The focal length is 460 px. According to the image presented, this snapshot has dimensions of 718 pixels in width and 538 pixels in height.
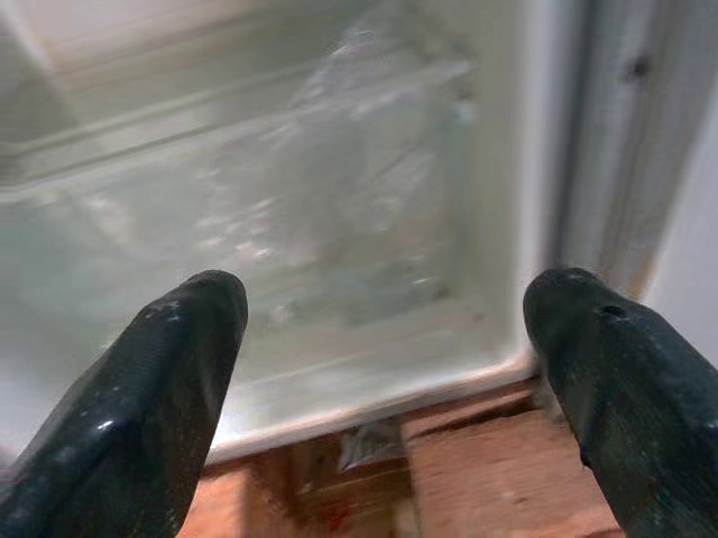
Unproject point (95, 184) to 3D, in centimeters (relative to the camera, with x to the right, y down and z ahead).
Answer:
(-17.9, -5.7, 30.6)

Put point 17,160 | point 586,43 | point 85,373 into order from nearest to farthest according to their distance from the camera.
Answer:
point 85,373 < point 586,43 < point 17,160

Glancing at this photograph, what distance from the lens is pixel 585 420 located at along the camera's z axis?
81 mm

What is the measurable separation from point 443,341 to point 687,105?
0.282 m

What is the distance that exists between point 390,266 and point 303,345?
11.8 centimetres

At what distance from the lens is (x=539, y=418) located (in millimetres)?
392

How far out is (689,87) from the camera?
0.528ft

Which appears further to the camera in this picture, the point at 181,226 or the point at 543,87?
the point at 181,226

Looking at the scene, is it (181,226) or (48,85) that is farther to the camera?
(48,85)

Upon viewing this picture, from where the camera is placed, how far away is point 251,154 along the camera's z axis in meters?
0.311

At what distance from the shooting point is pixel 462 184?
1.115 feet

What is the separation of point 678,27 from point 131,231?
0.334m

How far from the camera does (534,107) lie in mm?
214

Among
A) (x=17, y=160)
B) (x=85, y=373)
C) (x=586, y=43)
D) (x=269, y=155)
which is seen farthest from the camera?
(x=17, y=160)

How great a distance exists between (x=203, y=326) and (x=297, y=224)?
0.942 feet

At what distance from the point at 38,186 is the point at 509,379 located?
14.86 inches

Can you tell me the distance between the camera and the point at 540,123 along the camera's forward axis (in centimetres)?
21.7

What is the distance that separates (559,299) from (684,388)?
32mm

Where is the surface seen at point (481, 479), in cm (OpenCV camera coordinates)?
(9.7, 17.1, 37.2)

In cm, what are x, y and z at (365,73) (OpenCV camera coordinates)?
(0.2, -13.1, 30.4)

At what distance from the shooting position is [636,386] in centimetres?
6.5

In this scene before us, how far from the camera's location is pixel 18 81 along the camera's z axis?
457 millimetres

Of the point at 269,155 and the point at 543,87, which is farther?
the point at 269,155
